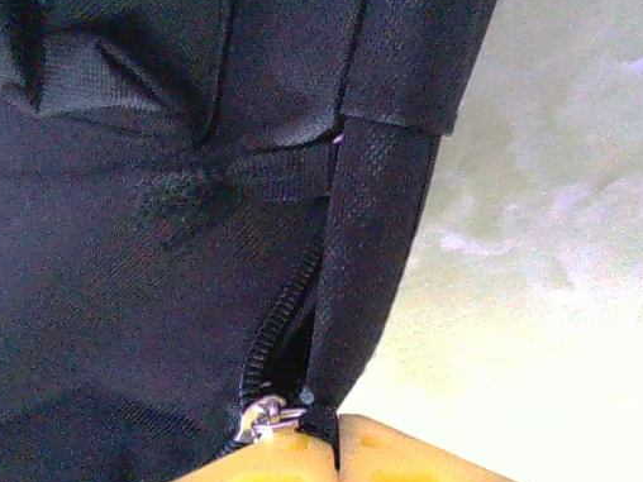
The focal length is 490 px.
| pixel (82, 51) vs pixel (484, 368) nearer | Pixel (484, 368) |
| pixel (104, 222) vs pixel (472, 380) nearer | Pixel (472, 380) |
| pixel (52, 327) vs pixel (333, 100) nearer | Pixel (333, 100) |
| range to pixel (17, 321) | 196 millimeters |
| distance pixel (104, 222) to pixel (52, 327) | 48 millimeters |
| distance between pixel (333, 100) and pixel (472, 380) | 96 millimeters |
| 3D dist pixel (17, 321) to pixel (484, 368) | 178 millimeters |
